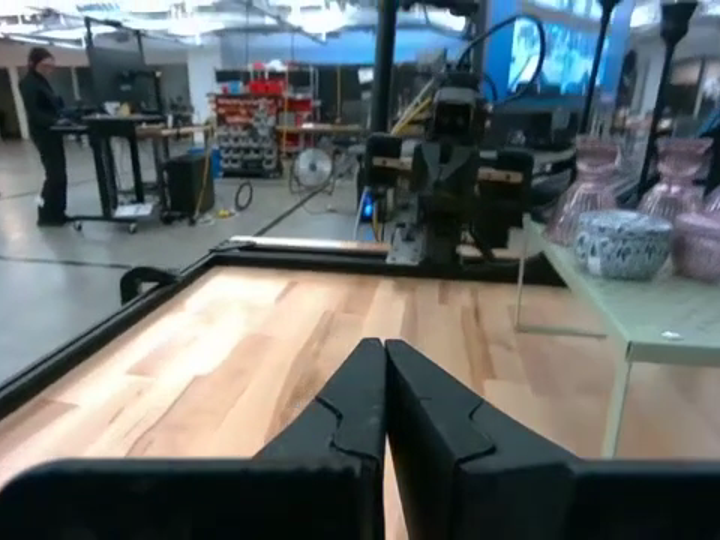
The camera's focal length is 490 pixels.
Q: Camera distance of the spot at (x=249, y=26)?
A: 12.91 meters
B: 8.76 meters
C: 4.03 meters
D: 5.94 meters
A: C
Q: Camera distance of the spot at (x=35, y=266)?
A: 1.88 meters
B: 2.83 meters
A: B
Q: Camera distance of the spot at (x=261, y=135)?
A: 7.75 meters
B: 4.19 meters
C: 14.32 meters
A: B
Q: Camera distance of the spot at (x=99, y=59)?
A: 2.35 meters
B: 5.36 meters
C: 3.55 meters
A: C
Q: Camera distance of the spot at (x=362, y=504)?
A: 0.16 meters
B: 0.06 meters
C: 0.10 meters
D: 0.04 meters
A: D
